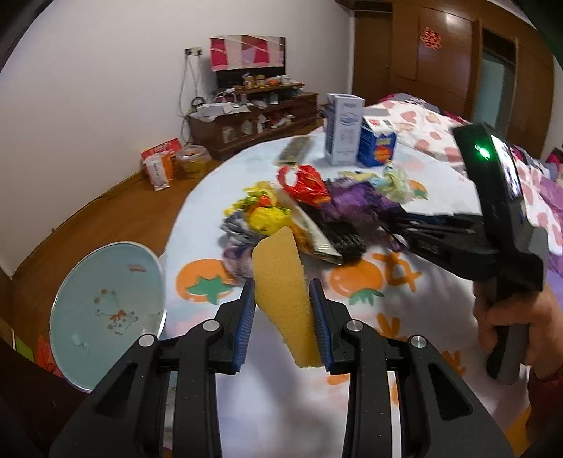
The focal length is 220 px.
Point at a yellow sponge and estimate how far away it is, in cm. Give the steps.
Pixel: (280, 293)
Endpoints: (258, 306), (307, 295)
Size in the image = sqrt((307 - 258)^2 + (306 - 295)^2) = 50 px
Real size ≈ 2.7 cm
Depth = focal length * real size / size in the image = 220 * 2.7 / 50 = 11.9 cm
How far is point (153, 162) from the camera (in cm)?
133.9
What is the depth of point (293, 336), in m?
0.102
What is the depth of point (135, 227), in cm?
119.6
